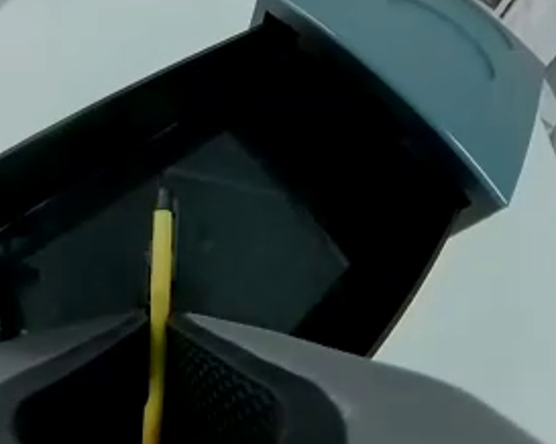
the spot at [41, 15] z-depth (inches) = 6
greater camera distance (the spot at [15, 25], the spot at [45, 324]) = spot at [15, 25]
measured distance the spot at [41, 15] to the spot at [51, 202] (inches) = 7
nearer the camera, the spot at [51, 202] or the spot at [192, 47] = spot at [51, 202]
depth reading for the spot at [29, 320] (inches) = 4
